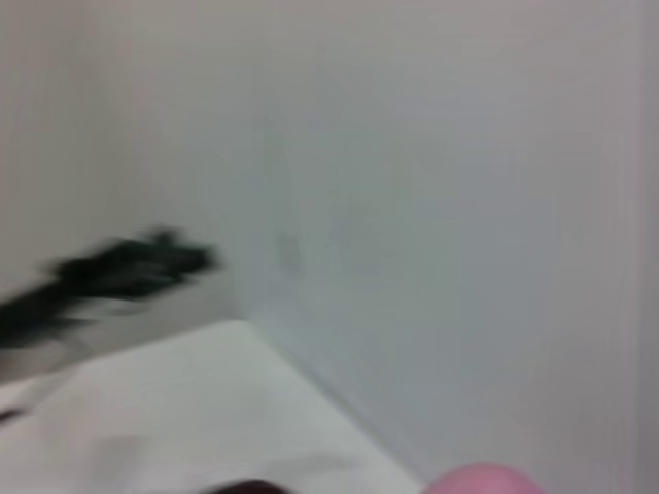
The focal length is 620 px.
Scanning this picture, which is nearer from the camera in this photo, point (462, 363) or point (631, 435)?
point (631, 435)

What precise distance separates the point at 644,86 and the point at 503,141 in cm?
8.3

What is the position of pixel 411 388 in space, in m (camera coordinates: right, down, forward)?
(0.058, 0.109, 0.486)

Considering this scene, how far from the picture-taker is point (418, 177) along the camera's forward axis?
399 millimetres

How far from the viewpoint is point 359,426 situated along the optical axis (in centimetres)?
58.3

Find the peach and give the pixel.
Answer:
(482, 480)

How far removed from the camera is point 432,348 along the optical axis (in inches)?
17.44

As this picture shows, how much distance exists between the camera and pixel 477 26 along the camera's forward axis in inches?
12.57

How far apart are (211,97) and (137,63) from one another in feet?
0.753

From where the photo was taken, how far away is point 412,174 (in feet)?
1.328

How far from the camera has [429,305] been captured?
0.431 meters

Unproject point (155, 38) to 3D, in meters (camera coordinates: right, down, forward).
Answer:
(-0.218, -0.254, 0.759)

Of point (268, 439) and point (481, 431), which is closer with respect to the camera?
point (481, 431)

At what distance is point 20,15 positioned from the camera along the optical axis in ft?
2.674

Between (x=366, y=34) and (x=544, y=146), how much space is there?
15.6 cm

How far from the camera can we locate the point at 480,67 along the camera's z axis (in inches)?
12.81

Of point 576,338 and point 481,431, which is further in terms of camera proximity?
point 481,431

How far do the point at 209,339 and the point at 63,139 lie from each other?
0.361 meters
